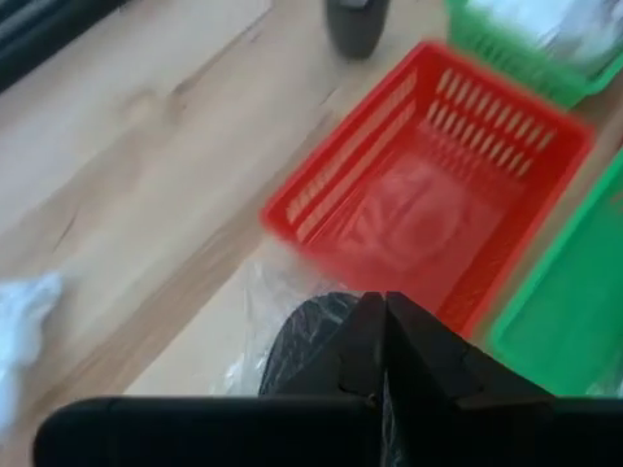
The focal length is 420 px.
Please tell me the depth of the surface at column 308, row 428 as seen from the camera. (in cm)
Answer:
3.5
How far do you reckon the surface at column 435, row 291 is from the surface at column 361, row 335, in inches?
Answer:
7.2
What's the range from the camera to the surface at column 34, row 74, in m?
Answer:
0.331
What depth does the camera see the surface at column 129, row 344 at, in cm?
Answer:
24.9
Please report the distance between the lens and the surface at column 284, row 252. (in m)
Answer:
0.265
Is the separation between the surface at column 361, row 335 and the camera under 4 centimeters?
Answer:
no
